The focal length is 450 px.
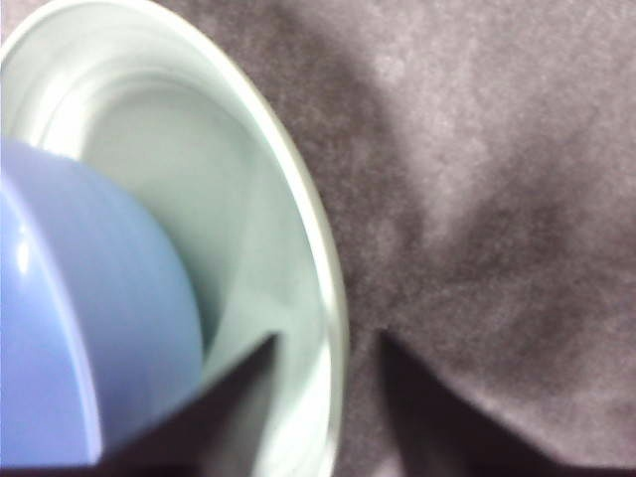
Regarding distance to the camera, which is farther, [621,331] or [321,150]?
[321,150]

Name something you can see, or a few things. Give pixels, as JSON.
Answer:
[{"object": "bowl", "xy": [60, 329]}]

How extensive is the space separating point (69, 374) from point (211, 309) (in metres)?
0.071

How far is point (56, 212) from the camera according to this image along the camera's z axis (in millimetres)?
97

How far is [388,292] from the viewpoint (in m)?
0.120

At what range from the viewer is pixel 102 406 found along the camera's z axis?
0.289ft

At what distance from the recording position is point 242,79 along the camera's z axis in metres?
0.114

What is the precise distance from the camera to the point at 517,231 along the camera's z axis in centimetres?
10.0

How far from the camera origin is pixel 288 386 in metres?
0.129

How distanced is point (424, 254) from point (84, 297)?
77mm

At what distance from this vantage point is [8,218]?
185 mm

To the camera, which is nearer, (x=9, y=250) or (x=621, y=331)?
(x=621, y=331)

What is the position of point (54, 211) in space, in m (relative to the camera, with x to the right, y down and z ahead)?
(-0.058, -0.006, 0.096)

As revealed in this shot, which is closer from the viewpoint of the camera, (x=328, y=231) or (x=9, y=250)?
(x=328, y=231)

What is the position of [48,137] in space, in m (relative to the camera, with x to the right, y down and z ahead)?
(-0.109, -0.039, 0.176)

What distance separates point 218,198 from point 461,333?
0.260 ft

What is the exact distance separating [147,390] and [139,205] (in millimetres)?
55

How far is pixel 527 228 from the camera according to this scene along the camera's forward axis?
9.9cm
